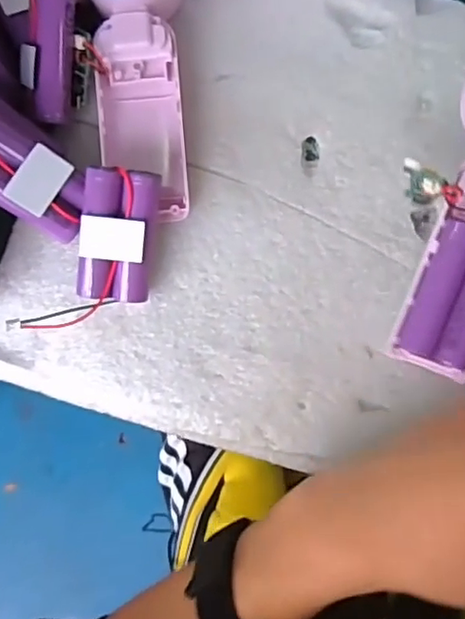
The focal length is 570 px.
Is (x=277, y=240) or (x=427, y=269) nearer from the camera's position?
(x=427, y=269)

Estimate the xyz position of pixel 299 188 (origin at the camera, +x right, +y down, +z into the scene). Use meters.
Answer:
(0.037, -0.067, 0.310)

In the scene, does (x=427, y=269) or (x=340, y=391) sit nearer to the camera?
(x=427, y=269)

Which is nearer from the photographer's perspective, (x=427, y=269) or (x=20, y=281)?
(x=427, y=269)

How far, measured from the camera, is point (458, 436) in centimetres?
23.2

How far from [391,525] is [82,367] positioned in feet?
0.550

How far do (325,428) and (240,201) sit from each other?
5.04 inches

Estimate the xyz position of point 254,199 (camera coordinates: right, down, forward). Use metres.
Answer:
(0.012, -0.060, 0.308)

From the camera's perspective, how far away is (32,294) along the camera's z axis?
0.308 meters

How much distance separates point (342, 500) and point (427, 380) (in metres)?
0.083

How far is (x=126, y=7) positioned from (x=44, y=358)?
0.189 m

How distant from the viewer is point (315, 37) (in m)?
0.317

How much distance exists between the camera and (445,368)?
27.5 centimetres

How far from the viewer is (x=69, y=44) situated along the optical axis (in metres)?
0.288

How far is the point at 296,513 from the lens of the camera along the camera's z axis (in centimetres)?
25.8

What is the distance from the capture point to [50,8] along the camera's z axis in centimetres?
27.8

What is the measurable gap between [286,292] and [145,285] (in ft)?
0.244

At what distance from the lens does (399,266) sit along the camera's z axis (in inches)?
12.02

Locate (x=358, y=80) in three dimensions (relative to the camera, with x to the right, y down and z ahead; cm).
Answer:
(7.3, -13.1, 31.6)

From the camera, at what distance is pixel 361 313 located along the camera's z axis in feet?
0.998

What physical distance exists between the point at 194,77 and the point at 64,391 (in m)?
0.184
